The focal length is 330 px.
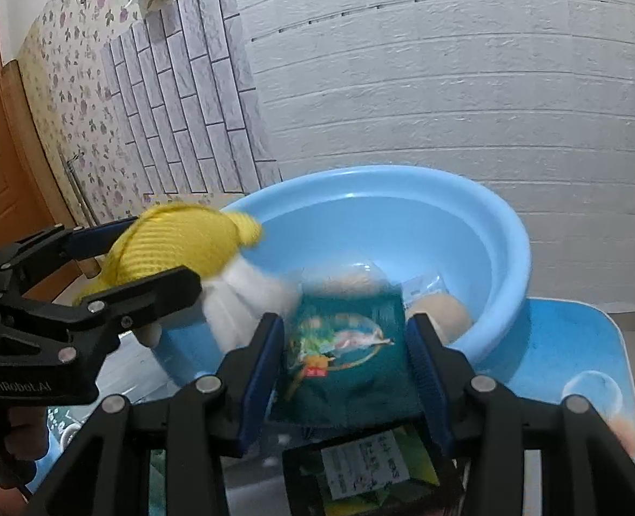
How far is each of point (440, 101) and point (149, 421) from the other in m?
0.67

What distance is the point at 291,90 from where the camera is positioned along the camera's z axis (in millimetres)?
677

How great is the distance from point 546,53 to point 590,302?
2.121ft

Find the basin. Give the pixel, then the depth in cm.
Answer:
[402, 171], 28.6 cm

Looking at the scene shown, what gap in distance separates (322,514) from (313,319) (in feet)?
0.35

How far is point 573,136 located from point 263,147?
0.72m

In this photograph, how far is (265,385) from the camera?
90mm

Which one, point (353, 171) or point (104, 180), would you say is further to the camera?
point (104, 180)

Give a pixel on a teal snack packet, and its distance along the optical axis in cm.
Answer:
[349,356], 10.8 cm

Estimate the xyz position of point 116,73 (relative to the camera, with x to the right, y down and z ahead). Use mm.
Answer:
(-701, -600, 842)

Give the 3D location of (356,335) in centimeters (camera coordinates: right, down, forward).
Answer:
(1.3, 2.8, 11.5)

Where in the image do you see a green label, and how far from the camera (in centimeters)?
[369, 480], 14.3 centimeters

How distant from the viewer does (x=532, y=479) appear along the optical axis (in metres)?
0.13

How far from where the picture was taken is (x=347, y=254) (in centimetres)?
32.1

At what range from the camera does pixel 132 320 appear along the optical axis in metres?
0.11

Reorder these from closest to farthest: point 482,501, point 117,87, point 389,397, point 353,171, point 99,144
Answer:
1. point 482,501
2. point 389,397
3. point 353,171
4. point 117,87
5. point 99,144

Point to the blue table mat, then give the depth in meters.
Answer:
[575, 356], 0.180 meters

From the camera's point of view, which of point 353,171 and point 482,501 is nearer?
point 482,501

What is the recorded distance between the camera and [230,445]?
66 mm

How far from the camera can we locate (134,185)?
1.15 metres

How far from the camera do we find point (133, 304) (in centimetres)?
11.3
